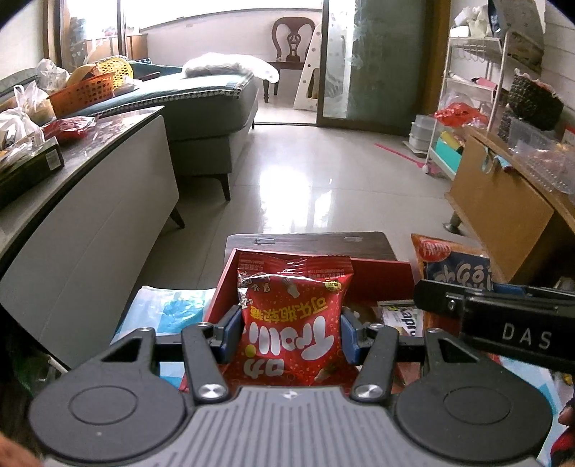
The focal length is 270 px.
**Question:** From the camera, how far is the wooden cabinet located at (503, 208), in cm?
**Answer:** roughly 52.2 cm

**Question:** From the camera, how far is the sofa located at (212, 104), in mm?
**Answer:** roughly 666 mm

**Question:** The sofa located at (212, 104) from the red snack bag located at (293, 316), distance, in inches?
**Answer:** roughly 28.8 in

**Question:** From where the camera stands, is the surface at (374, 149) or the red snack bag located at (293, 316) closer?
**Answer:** the red snack bag located at (293, 316)

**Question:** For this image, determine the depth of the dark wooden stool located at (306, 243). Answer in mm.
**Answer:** roughly 432 mm

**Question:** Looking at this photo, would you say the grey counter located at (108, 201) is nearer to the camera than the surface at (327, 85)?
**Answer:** yes

